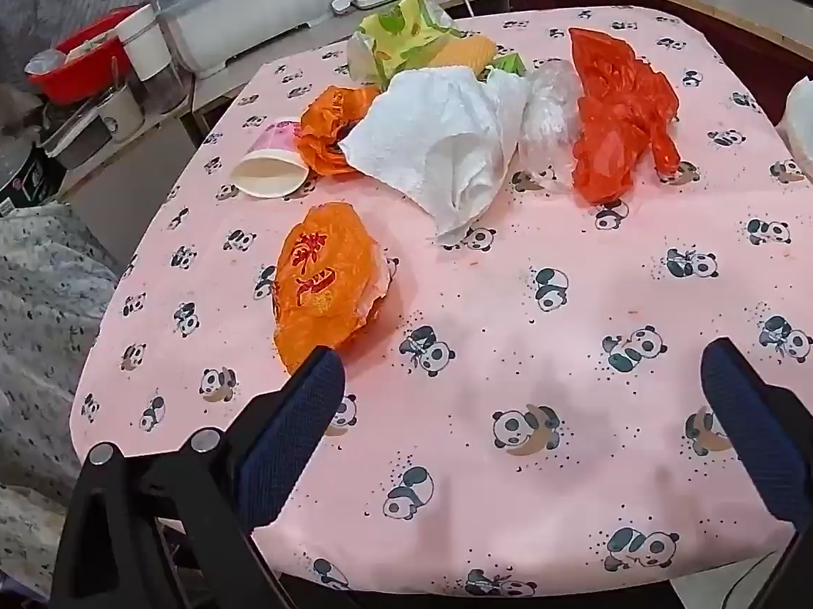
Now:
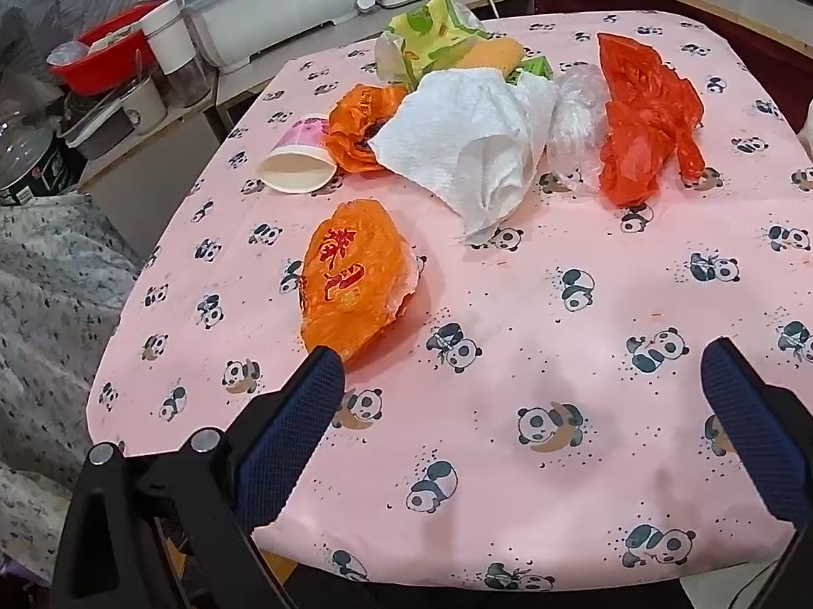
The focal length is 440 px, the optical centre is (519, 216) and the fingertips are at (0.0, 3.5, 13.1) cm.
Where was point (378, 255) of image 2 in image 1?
[348, 258]
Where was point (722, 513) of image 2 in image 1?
[707, 514]
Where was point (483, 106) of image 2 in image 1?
[452, 104]
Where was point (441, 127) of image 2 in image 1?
[410, 126]
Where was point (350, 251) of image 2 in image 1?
[322, 255]
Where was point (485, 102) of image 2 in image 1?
[454, 100]
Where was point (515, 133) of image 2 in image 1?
[485, 131]
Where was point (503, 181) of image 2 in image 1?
[473, 180]
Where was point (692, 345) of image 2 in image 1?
[670, 343]
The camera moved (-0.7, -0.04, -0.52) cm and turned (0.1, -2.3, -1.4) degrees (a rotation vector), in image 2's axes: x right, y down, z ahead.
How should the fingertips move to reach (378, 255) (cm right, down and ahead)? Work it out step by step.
Match in image 1: (348, 258)
Lens distortion: too large to triangulate
Estimated depth: about 27.9 cm
Right of the camera: about -9.3 cm
Down from the camera: about 2.6 cm
From the fingertips = (right, down, depth) - fingertips = (-9.3, 2.6, 27.9) - (0.0, 3.5, 13.1) = (-9.3, -0.9, 14.8) cm
Is that point where the fingertips would close? no
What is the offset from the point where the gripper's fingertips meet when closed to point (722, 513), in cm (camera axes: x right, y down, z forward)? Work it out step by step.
Match in image 1: (707, 514)
Lens distortion: too large to triangulate
Estimated depth: about 16.8 cm
Right of the camera: about 10.3 cm
Down from the camera: about 15.1 cm
From the fingertips = (right, down, depth) - fingertips = (10.3, 15.1, 16.8) - (0.0, 3.5, 13.1) = (10.3, 11.6, 3.7) cm
Is that point where the fingertips would close? no
